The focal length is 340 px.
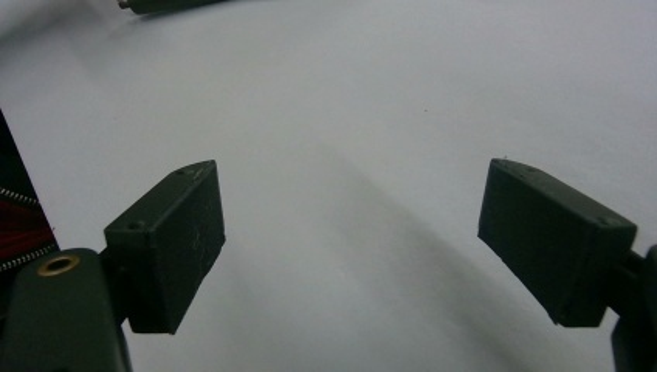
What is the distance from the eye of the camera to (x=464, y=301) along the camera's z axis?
0.123 metres

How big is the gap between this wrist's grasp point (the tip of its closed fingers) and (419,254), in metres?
0.042

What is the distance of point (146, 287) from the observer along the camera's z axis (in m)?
0.070

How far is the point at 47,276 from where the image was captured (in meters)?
0.063

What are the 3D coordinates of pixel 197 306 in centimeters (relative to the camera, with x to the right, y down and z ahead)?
(-5.9, 5.4, 15.2)

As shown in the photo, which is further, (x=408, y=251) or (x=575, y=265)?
(x=408, y=251)

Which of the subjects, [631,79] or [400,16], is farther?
[400,16]

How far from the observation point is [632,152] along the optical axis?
0.131m

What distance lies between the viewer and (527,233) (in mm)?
80

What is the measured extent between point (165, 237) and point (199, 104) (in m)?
0.164

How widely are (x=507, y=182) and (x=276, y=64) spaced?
0.168 meters

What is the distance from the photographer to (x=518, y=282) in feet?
0.396

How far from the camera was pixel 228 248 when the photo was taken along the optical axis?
161mm

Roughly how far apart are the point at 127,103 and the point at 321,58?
0.143 m

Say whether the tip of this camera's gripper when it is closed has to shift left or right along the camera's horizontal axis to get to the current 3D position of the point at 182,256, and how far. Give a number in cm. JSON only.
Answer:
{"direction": "left", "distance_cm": 4.3}

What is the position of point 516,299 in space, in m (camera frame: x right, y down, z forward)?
(0.067, 0.040, 0.118)

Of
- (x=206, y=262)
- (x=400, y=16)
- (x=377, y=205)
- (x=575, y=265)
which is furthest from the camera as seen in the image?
(x=400, y=16)

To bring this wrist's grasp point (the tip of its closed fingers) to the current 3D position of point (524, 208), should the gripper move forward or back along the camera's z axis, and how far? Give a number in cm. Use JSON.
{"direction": "back", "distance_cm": 3.1}

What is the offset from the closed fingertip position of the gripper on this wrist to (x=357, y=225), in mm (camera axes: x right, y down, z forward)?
(4, 11, 36)

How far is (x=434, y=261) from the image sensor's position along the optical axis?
132 millimetres

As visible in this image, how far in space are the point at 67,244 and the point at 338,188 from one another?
0.525 feet

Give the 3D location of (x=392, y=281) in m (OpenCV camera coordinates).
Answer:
(0.026, 0.038, 0.133)

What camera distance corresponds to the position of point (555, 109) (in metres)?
0.148

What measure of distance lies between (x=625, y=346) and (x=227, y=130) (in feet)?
0.616

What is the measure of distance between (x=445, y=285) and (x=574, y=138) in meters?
0.083

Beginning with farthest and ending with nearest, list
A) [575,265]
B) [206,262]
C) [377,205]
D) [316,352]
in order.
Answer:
[377,205]
[316,352]
[206,262]
[575,265]

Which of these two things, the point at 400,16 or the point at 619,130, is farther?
the point at 400,16
